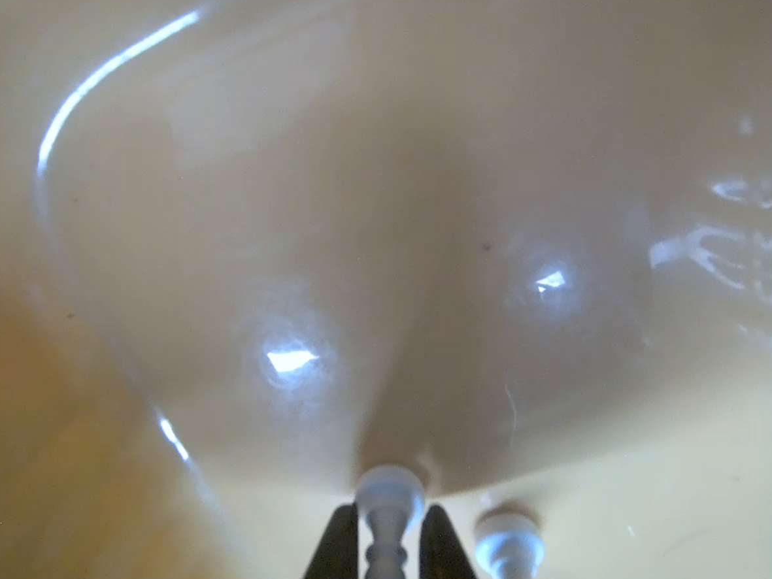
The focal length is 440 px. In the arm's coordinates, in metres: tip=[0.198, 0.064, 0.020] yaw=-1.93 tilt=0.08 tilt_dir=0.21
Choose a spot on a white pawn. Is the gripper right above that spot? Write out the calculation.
White pawn: at (389, 487)
Where the gripper would land: (388, 530)
Gap right in the picture ≈ 0.000 m
Gap up in the picture ≈ 0.006 m
Picture right, in the arm's axes = (cos(yaw), sin(yaw)) = (cos(-1.93), sin(-1.93)) = (-0.352, -0.936)
Picture up, in the arm's axes = (-sin(yaw), cos(yaw)) = (0.936, -0.352)
Move = gap right * picture right + gap up * picture up = 0.000 * (-0.352, -0.936) + 0.006 * (0.936, -0.352) = (0.006, -0.002) m
Target = tip + move = (0.198, 0.064) + (0.006, -0.002) = (0.204, 0.062) m
Distance to move = sqrt(0.006^2 + (-0.002)^2) = 0.006 m
Lined up (within 0.02 m)? 0.006 < 0.02, so yes
